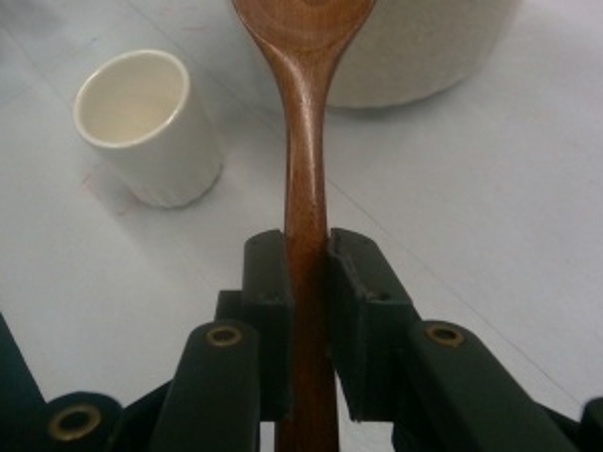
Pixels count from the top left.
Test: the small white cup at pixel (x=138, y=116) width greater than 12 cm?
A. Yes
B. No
B
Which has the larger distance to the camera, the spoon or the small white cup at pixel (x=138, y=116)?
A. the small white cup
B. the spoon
A
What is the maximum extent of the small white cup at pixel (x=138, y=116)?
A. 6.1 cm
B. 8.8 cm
B
